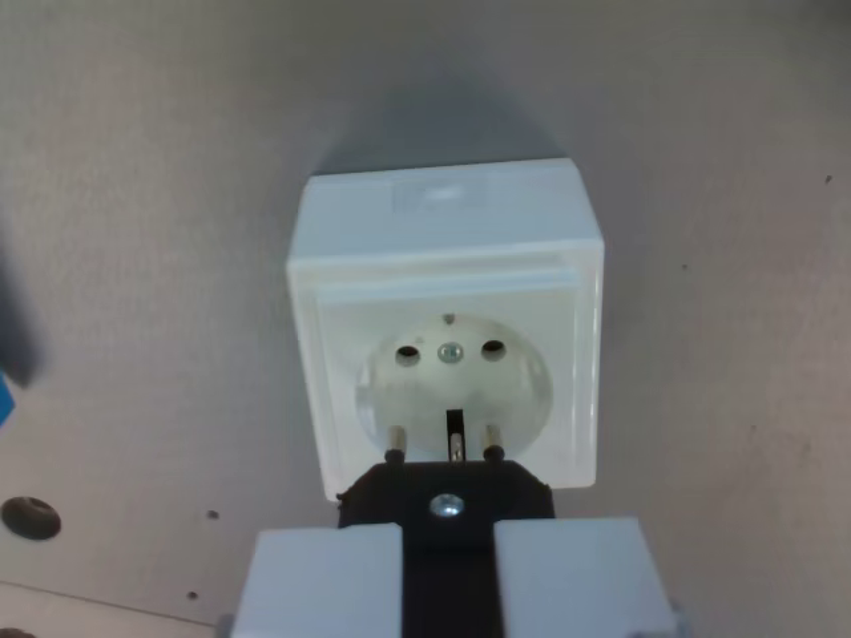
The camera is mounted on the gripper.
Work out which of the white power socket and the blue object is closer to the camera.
The white power socket
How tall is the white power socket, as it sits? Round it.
0.05 m
